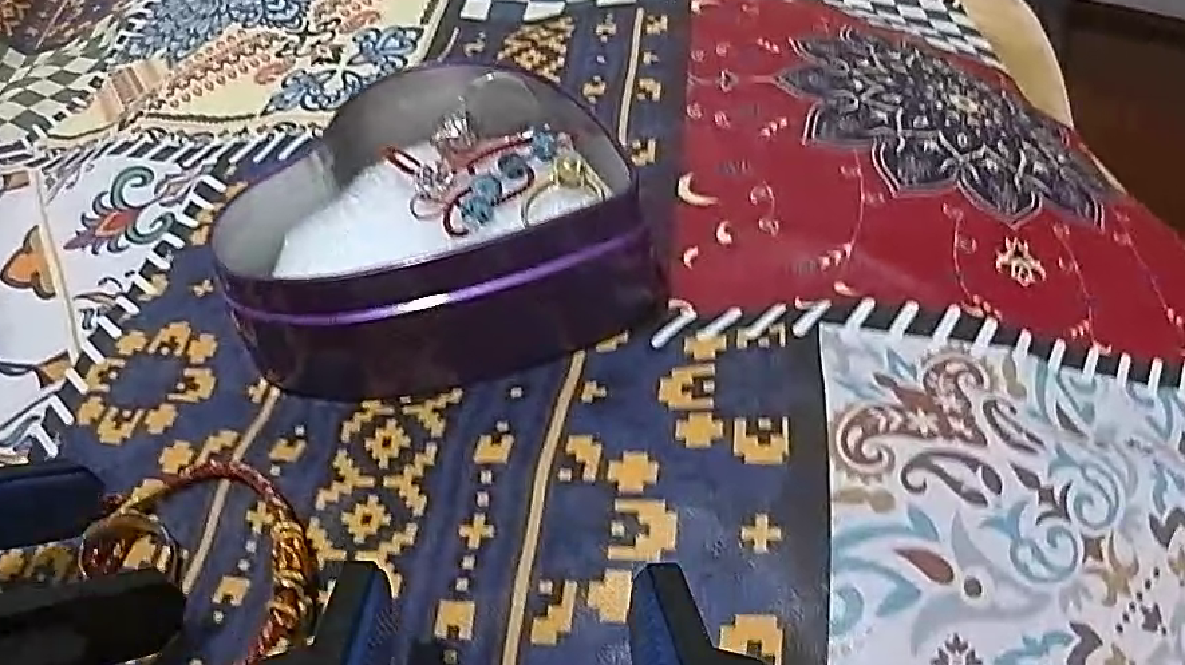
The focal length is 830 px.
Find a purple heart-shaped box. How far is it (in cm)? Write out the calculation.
Position in the image: (508, 301)
Edge pixels: (227, 299), (628, 165)
Size in the image = √((628 - 227)² + (299 - 165)²) = 423 px
Physical size ≈ 9.3 cm
Distance from the camera = focal length × physical size / size in the image = 830 × 9.3 / 423 = 18.2 cm
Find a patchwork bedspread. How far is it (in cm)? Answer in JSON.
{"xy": [954, 458], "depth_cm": 13.5}
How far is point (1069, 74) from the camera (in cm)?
122.3
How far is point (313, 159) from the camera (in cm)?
20.9
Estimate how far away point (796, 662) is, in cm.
12.1
